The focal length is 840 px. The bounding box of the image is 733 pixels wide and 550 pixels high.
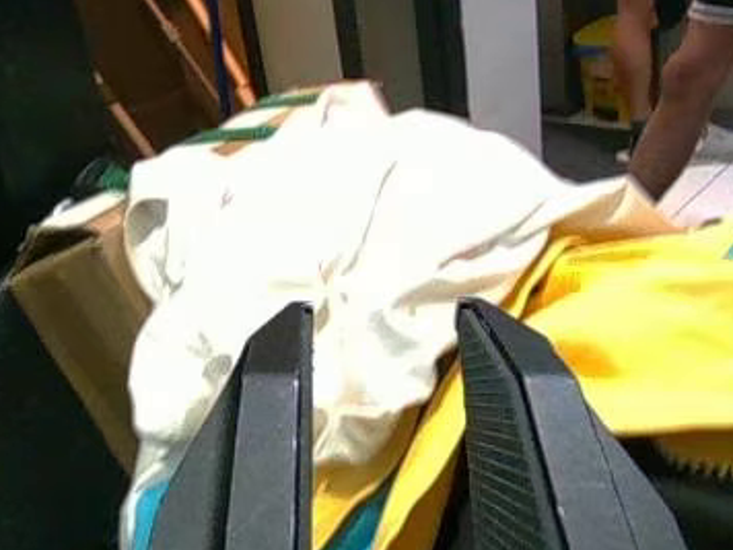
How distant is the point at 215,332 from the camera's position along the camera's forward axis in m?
0.296

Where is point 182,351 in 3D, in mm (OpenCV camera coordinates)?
(-67, 27, 300)

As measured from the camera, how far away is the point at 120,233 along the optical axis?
1.331ft

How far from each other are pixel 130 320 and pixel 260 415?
0.341m

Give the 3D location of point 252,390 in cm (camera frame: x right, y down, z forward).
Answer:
(-1.2, 1.2, 8.7)

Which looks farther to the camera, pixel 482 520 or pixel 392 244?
pixel 392 244

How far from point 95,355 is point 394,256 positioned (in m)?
0.186

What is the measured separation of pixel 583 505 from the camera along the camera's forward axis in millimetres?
77

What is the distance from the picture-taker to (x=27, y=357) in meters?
0.473

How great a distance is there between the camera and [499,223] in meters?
0.306

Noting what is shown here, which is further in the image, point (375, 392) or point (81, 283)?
point (81, 283)

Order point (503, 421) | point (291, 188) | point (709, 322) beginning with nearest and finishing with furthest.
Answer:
point (503, 421)
point (709, 322)
point (291, 188)

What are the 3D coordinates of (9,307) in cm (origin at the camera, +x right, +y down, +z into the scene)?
(-20.8, 1.9, 47.1)

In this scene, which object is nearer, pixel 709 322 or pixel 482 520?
pixel 482 520

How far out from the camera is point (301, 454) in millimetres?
80

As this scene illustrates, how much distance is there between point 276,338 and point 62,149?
512 millimetres

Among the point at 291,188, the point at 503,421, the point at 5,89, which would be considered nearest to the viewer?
the point at 503,421

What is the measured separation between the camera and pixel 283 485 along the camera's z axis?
0.077m

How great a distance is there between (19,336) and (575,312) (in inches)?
13.48

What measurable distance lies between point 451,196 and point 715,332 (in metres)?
0.117

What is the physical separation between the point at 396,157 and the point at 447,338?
115 millimetres

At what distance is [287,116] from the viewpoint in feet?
1.547

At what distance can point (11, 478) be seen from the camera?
17.69 inches
